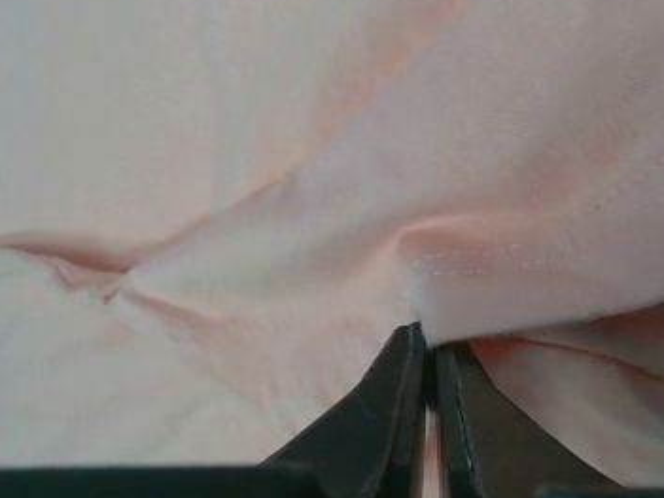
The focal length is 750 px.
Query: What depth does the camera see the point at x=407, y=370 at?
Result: Its depth is about 11.6 centimetres.
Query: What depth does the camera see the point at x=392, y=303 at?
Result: Its depth is about 17.6 centimetres.
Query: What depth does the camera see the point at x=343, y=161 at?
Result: Its depth is about 17.6 centimetres.
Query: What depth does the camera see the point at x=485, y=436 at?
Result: Its depth is about 8.8 centimetres.
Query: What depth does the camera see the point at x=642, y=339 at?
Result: Its depth is about 13.5 centimetres.
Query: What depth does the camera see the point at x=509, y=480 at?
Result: Its depth is about 7.4 centimetres.
